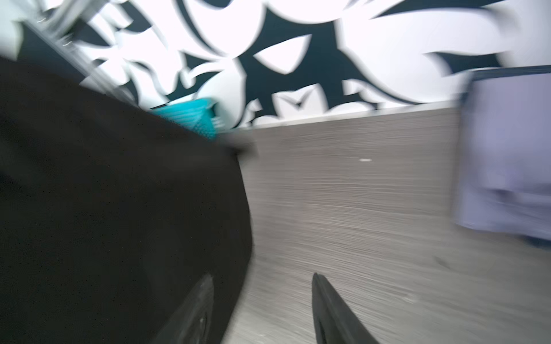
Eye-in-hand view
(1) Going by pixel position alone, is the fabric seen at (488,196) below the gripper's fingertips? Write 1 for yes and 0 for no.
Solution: 0
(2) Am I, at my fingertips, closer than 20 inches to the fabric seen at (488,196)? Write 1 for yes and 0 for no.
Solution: 1
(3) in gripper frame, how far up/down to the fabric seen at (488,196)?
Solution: 1.6 inches down
